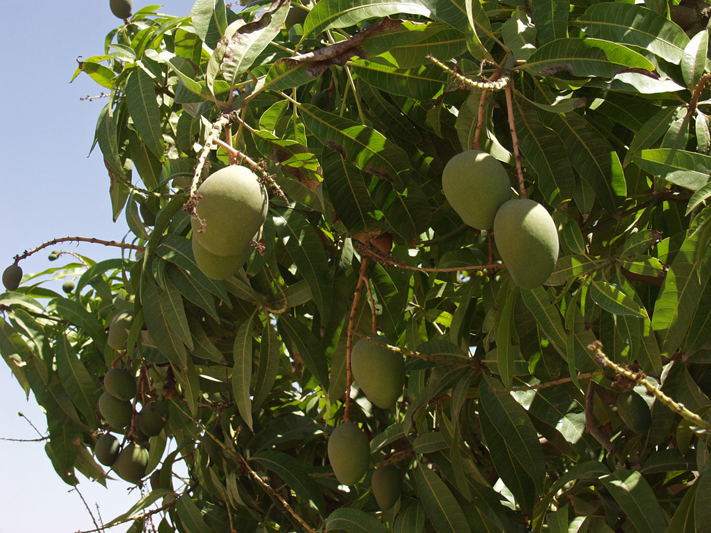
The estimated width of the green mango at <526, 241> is 6.3 centimeters.
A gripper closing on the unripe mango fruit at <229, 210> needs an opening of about 7.1 centimeters.
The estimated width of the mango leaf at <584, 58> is 4.5 centimeters.
